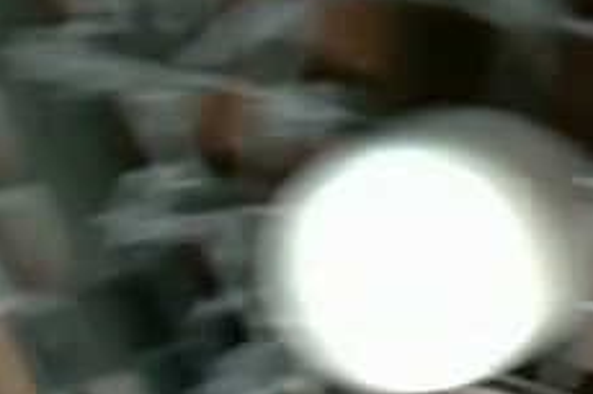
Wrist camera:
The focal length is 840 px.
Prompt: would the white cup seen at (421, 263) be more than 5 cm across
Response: Yes

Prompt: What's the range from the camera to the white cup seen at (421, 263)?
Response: Around 18.4 cm

